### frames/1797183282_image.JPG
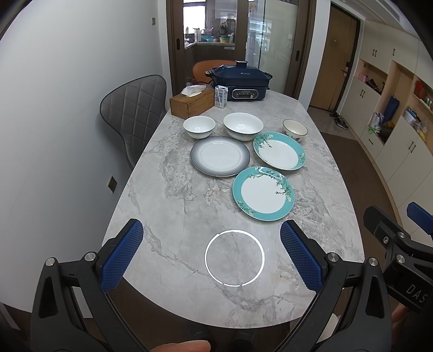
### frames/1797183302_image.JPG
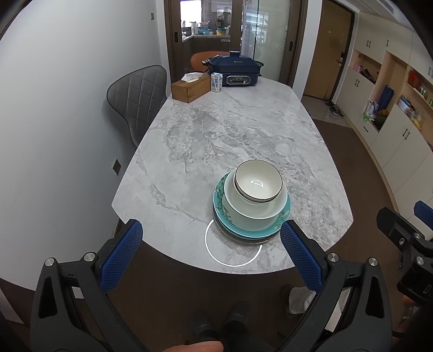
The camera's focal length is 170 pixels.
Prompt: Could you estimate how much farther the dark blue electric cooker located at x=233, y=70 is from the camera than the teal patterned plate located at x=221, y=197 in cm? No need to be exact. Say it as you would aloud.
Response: Forty-two centimetres.

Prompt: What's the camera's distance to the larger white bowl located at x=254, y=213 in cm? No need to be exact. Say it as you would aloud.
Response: Thirty-six centimetres.

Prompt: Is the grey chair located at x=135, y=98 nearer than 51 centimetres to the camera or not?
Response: Nope.

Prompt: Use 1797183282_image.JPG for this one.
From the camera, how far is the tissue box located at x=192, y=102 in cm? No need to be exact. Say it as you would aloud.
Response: Sixty-eight centimetres.

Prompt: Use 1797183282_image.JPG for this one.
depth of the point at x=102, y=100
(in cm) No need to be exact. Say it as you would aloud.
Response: Seventy centimetres.

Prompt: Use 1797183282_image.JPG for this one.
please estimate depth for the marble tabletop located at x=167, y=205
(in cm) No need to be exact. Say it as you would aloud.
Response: Forty-six centimetres.

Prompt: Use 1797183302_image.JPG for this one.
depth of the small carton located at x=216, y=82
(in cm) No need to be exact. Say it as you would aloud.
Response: Eighty-four centimetres.

